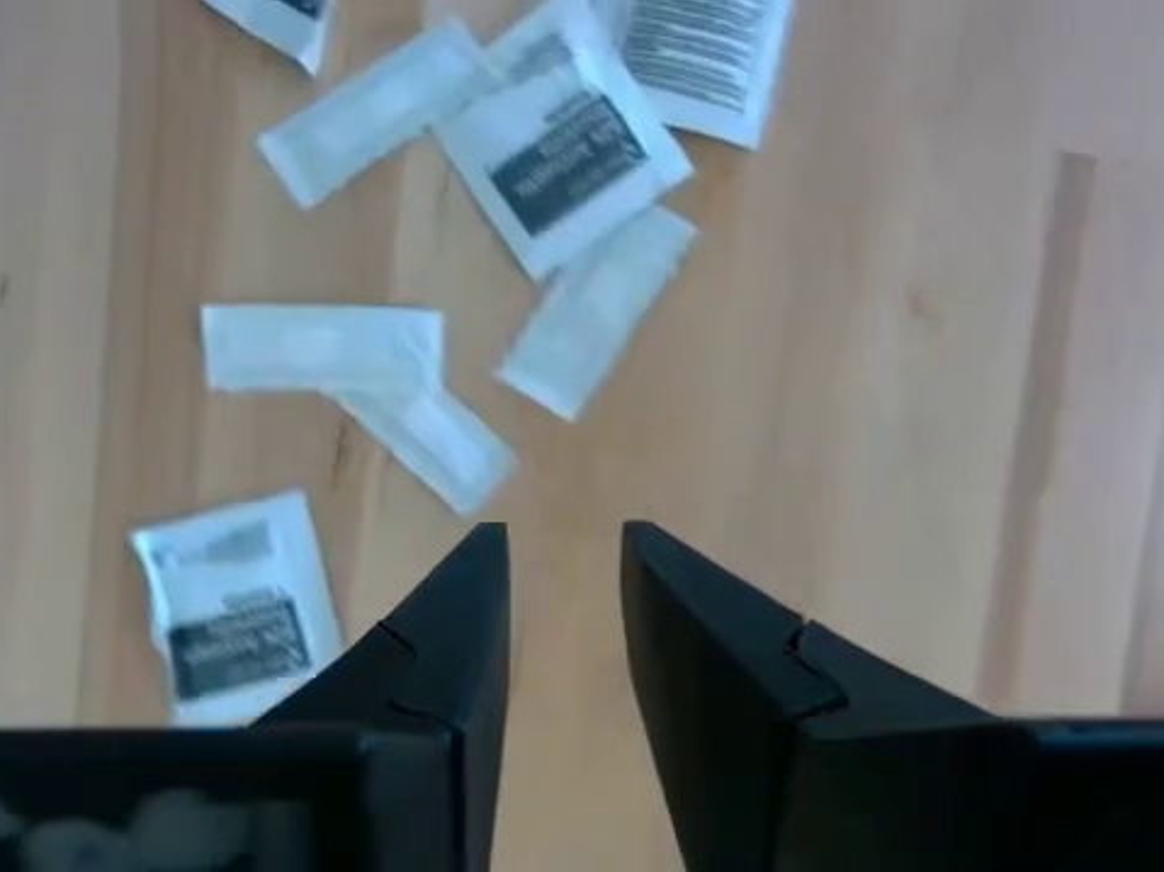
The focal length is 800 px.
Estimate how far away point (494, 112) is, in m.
0.20
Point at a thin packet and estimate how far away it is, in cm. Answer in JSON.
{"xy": [244, 615], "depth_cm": 20.8}
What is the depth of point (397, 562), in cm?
21.1
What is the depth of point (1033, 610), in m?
0.22
